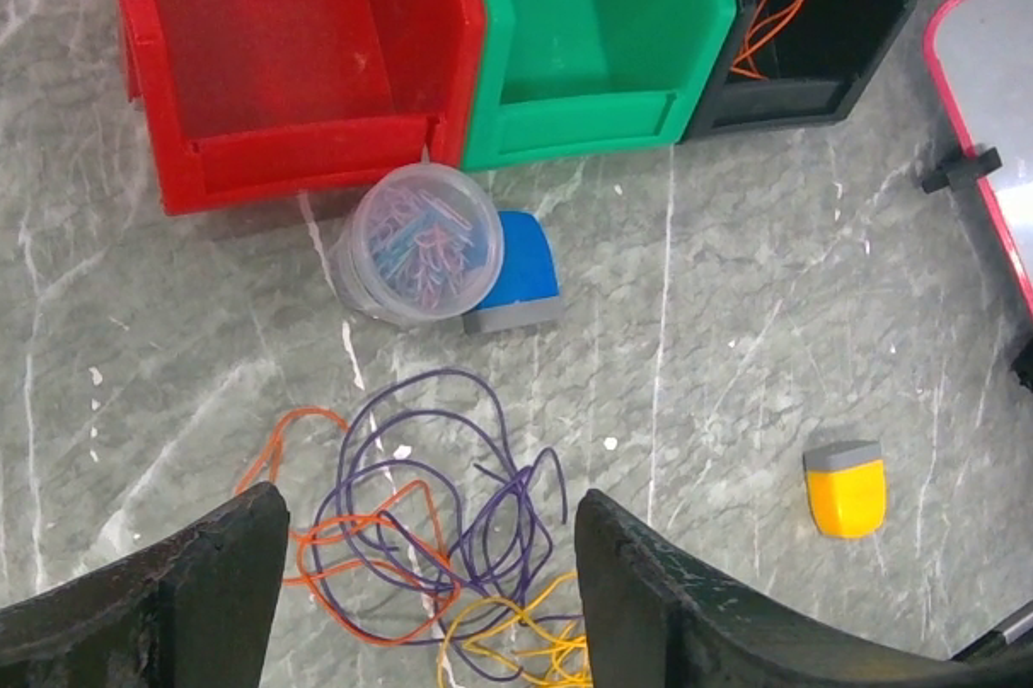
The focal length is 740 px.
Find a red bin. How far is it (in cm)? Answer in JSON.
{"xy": [302, 150], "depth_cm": 27.5}
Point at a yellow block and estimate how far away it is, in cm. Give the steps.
Pixel: (848, 491)
Edge pixels: (841, 442), (853, 539)
Apparent size = √((853 − 841)² + (539 − 442)²) = 98 px
True size ≈ 5.7 cm
Depth = focal length × true size ÷ apparent size = 740 × 5.7 ÷ 98 = 43.0 cm
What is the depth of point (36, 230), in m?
0.275
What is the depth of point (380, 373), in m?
0.329
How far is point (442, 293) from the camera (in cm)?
28.7
